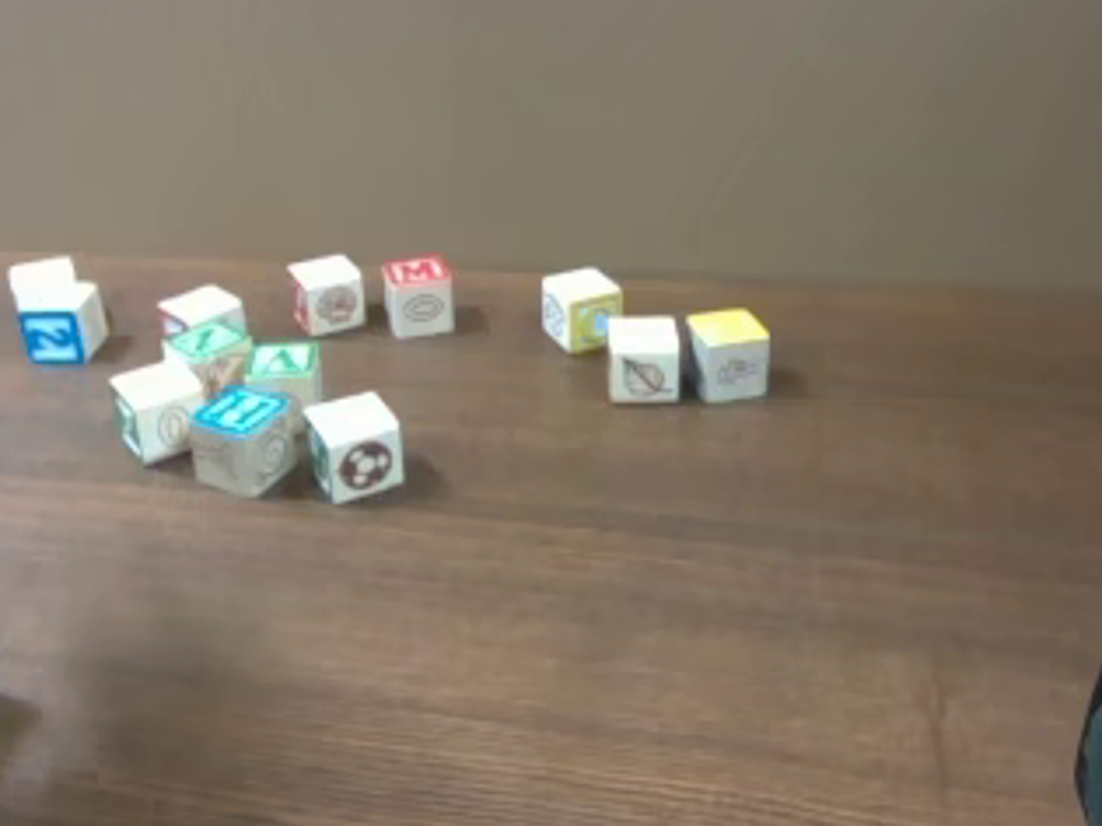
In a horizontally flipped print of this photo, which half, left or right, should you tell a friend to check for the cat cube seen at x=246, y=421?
right
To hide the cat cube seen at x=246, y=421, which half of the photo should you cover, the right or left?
left
